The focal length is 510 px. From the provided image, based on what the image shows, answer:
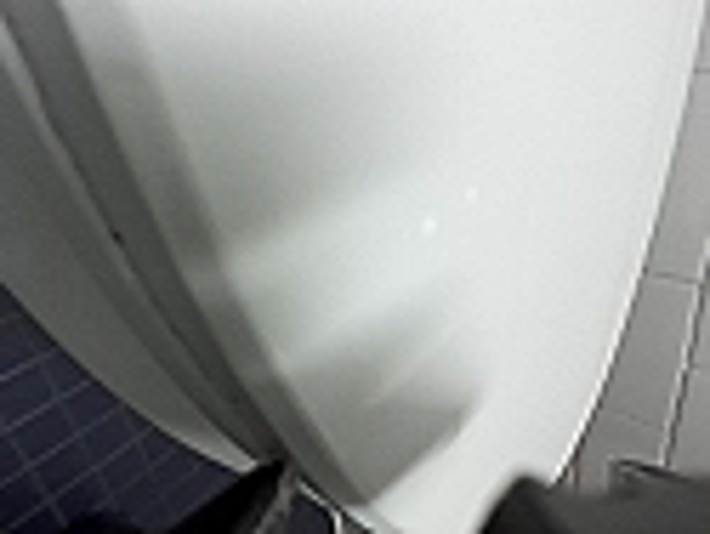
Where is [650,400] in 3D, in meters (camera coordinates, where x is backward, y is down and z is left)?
(-0.483, 0.127, -0.281)

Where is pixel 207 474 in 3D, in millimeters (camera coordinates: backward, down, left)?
(-708, 292, 208)

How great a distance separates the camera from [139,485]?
625 millimetres

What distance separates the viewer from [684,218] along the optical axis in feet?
1.328

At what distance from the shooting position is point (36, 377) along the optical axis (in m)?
0.514

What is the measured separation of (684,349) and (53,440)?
0.627 metres

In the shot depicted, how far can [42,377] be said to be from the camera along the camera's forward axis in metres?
0.518

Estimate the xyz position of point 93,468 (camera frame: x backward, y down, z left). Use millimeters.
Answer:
(-576, 232, 300)

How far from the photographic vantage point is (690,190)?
395 mm

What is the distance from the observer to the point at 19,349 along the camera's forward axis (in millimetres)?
498

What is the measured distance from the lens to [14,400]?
50.1cm

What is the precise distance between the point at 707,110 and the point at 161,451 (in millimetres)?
668

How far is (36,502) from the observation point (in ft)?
1.746

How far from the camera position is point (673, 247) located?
0.419 meters
